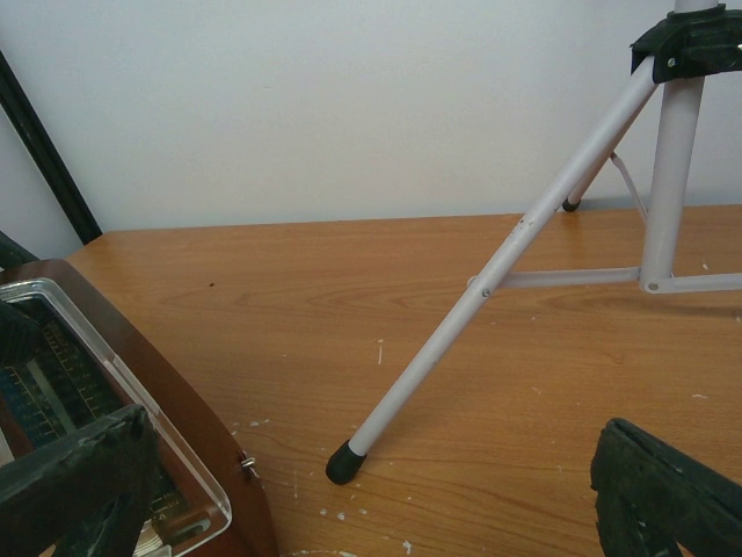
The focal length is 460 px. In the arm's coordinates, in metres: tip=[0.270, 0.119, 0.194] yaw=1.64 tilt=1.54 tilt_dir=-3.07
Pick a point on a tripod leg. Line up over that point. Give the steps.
Tripod leg: at (346, 461)
Going straight down, the gripper lands: below the picture
Offset right in the picture: about -0.048 m
Offset up in the picture: about 0.126 m
Picture right, in the arm's axes = (cos(yaw), sin(yaw)) = (cos(1.64), sin(1.64)) = (-0.069, 0.998)
Picture up, in the arm's axes = (-sin(yaw), cos(yaw)) = (-0.998, -0.069)
Move = offset right * picture right + offset up * picture up = -0.048 * (-0.069, 0.998) + 0.126 * (-0.998, -0.069) = (-0.122, -0.057) m
Target = tip + move = (0.270, 0.119) + (-0.122, -0.057) = (0.148, 0.062) m
Distance to move = sqrt((-0.122)^2 + (-0.057)^2) = 0.135 m
Already lined up (within 0.02 m)? 0.135 >= 0.02, so no
